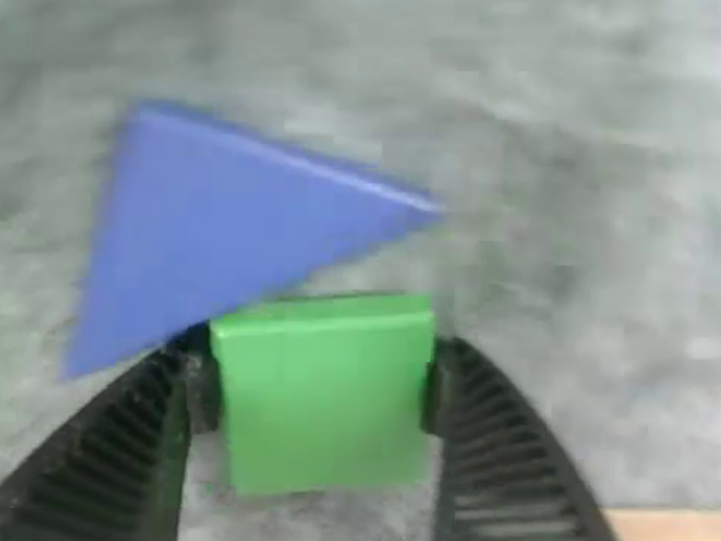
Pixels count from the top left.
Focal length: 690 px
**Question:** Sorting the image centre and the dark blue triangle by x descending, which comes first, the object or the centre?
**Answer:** The centre

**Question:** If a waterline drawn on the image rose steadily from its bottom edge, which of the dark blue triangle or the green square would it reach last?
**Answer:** The dark blue triangle

